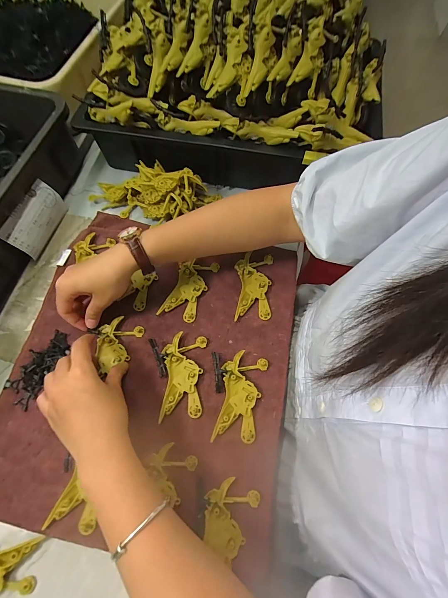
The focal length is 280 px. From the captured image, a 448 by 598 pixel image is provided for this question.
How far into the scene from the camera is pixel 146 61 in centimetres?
38.5

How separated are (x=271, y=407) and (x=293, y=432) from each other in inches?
2.37

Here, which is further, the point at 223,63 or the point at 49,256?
the point at 49,256

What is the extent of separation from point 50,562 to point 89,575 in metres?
0.043

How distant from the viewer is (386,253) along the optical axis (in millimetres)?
241

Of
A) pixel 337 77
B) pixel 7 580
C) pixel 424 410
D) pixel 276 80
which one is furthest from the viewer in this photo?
pixel 337 77

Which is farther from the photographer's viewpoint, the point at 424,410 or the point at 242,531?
the point at 242,531

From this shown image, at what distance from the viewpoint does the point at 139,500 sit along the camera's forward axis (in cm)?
23.0

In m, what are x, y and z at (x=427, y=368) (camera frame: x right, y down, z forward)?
(0.132, 0.045, 0.181)

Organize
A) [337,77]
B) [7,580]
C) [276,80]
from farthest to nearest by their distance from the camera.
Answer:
[337,77], [276,80], [7,580]

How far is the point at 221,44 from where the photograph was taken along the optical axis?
1.184 feet

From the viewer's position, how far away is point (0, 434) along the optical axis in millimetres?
323

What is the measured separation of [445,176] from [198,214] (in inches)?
8.54

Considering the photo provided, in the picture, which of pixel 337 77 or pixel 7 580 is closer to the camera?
pixel 7 580

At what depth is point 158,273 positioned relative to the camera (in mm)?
402

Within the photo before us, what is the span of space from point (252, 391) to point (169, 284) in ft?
0.609

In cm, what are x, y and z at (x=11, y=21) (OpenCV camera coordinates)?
(-40.5, -52.9, 53.2)

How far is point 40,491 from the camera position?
304 mm

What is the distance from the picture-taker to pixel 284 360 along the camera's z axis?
358mm

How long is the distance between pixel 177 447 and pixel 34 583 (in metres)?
0.182

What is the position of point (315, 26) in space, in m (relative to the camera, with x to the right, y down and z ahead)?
(0.117, -0.349, 0.357)

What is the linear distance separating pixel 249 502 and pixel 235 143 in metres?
0.440

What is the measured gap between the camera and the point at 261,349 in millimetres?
364
